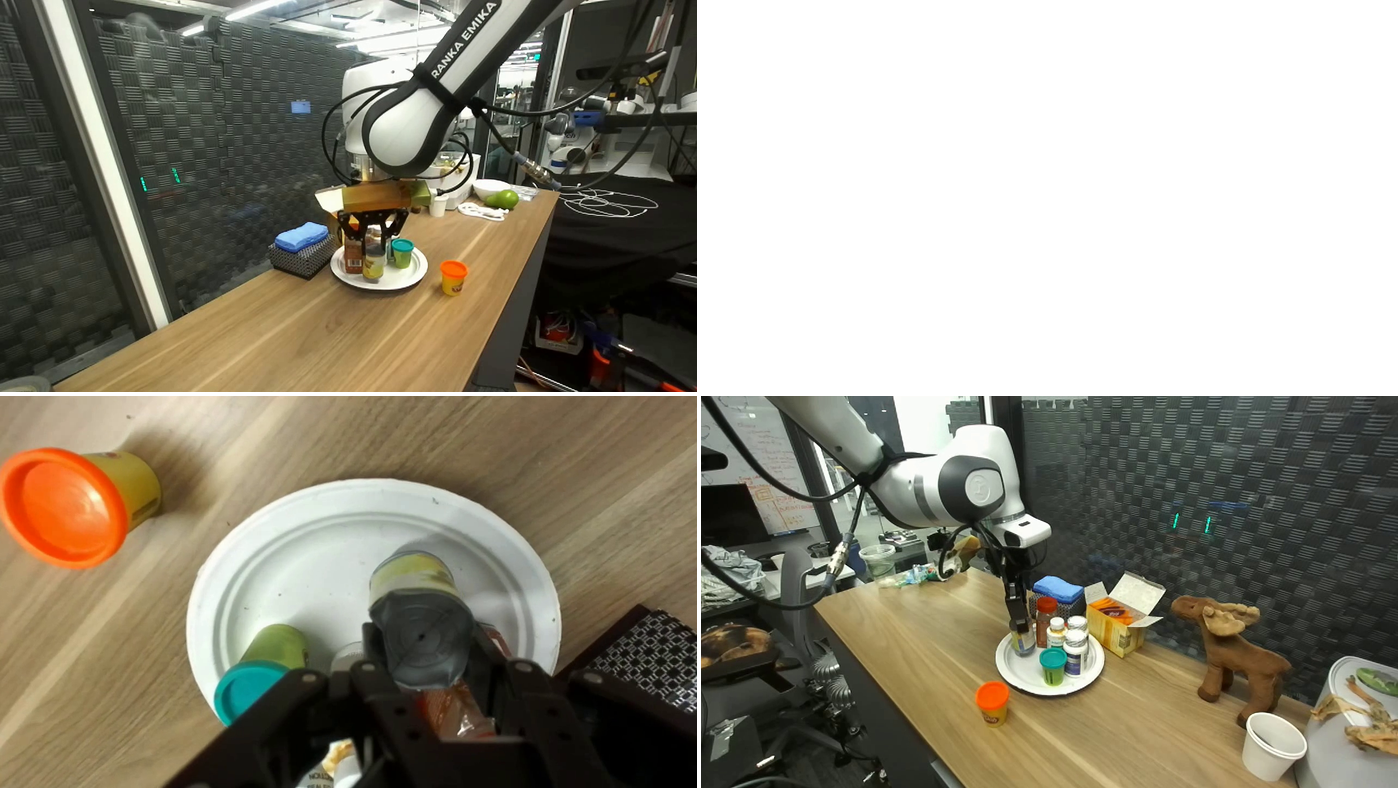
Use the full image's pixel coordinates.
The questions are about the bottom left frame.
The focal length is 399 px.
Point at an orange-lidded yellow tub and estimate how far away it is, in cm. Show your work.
Position in the image: (82, 507)
Edge pixels: (80, 454), (80, 568)
Size in pixels = 568 - 454 = 114 px
Actual size ≈ 4.9 cm
Distance = focal length × actual size / size in pixels = 399 × 4.9 / 114 = 17.2 cm
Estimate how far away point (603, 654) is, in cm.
23.5
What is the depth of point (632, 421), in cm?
19.4
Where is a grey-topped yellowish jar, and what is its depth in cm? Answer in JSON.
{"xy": [424, 624], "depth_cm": 15.8}
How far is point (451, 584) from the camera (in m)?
0.17
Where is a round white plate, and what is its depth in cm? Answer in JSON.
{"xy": [316, 571], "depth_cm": 23.3}
